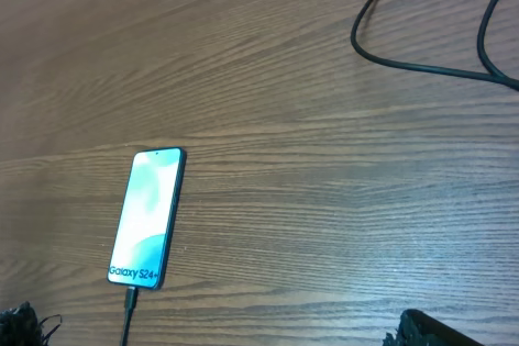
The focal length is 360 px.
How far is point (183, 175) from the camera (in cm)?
40.0
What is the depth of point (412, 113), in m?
0.300
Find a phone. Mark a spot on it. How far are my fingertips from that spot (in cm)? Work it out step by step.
Where the fingertips would meet: at (224, 327), depth ≈ 9.5 cm
Phone: at (146, 221), depth ≈ 39.5 cm
Ahead = object depth − fingertip depth = 39.5 − 9.5 = 30.0 cm
Right of the fingertips ≈ -8.7 cm
Down from the fingertips ≈ -0.7 cm
Total distance = √(ahead² + right² + down²) = √(30.0² + (-8.7)² + (-0.7)²) = 31.2 cm
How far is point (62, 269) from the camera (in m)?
0.450
